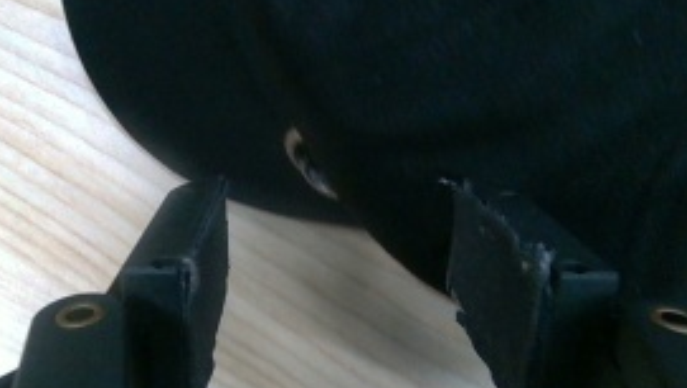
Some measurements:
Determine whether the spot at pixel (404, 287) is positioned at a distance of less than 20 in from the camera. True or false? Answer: True
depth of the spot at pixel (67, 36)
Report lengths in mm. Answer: Approximately 178 mm
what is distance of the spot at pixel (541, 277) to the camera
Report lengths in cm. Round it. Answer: Approximately 8 cm
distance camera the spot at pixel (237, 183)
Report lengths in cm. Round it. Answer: Approximately 17 cm
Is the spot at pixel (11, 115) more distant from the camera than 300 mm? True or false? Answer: False
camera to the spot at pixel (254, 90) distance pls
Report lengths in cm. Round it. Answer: Approximately 17 cm
